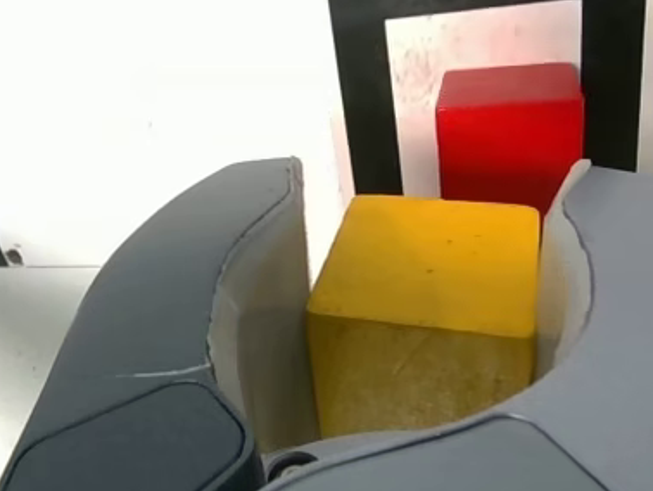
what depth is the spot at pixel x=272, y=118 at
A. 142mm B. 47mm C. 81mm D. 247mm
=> D
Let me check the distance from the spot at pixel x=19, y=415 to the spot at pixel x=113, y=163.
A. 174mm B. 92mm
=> A
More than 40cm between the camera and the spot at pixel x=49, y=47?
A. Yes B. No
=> B
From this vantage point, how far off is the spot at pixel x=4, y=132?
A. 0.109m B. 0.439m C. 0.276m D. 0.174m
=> C
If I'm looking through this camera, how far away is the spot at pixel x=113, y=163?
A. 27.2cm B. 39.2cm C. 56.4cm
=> A
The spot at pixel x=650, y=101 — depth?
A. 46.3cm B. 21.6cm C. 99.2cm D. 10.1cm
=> B
